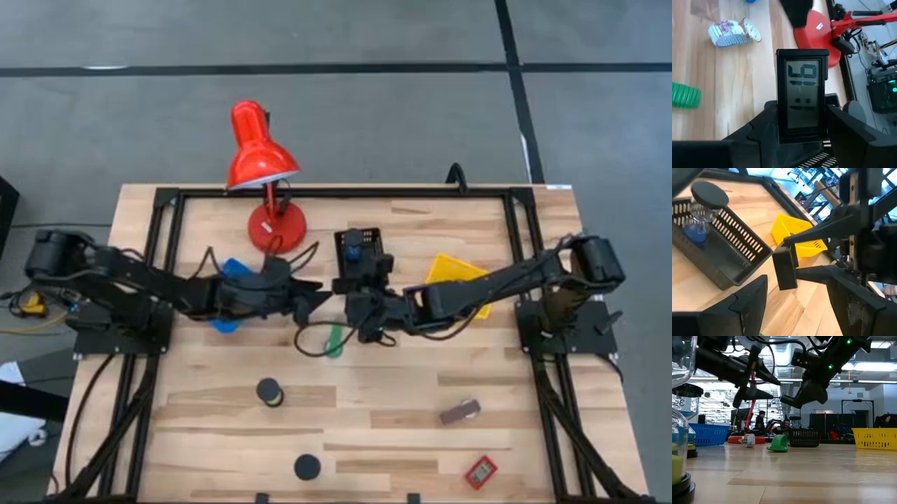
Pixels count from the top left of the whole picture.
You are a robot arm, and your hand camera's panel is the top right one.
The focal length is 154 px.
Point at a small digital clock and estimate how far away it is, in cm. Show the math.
Pixel: (801, 101)
Edge pixels: (802, 49), (802, 141)
Apparent span = 141 - 49 = 92 px
Real span: about 6.0 cm
Depth = focal length * real span / apparent span = 154 * 6.0 / 92 = 10.0 cm
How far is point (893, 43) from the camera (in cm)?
332.3
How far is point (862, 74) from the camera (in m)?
2.73
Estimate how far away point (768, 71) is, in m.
0.26
